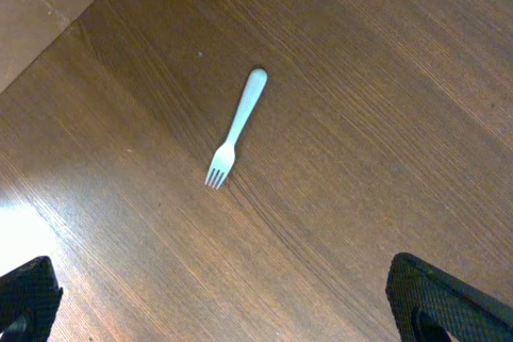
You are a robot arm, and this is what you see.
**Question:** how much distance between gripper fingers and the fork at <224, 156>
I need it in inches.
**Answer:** Around 13.6 in

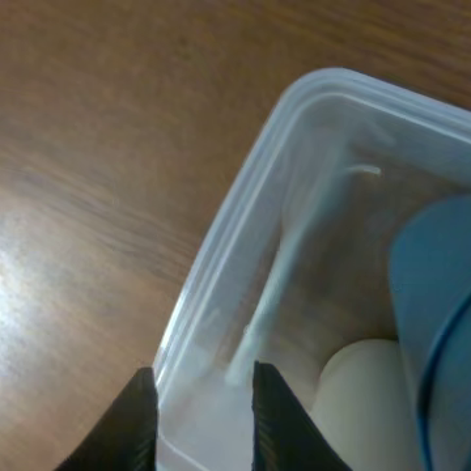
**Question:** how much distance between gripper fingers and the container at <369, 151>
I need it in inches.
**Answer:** Around 7.6 in

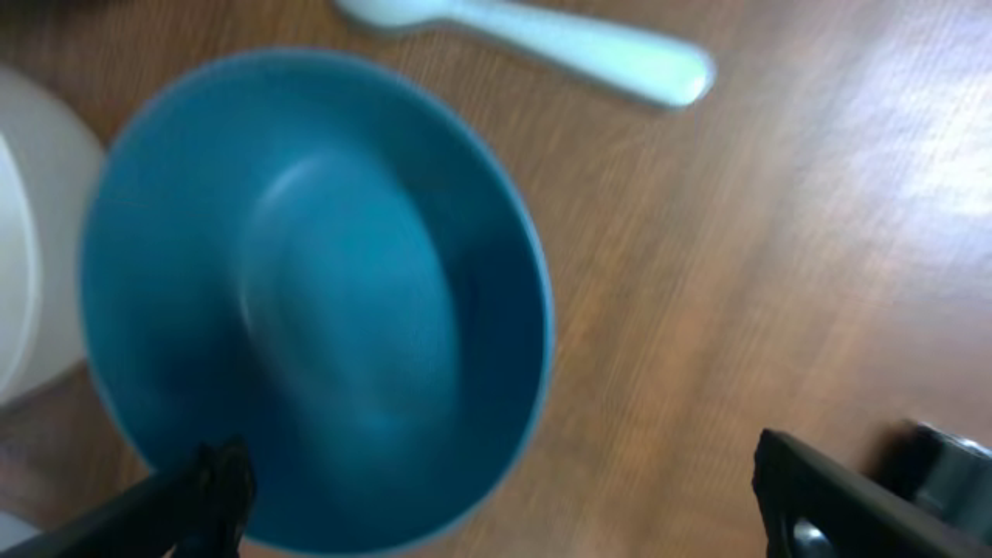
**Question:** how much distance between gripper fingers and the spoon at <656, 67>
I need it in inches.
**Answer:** Around 6.2 in

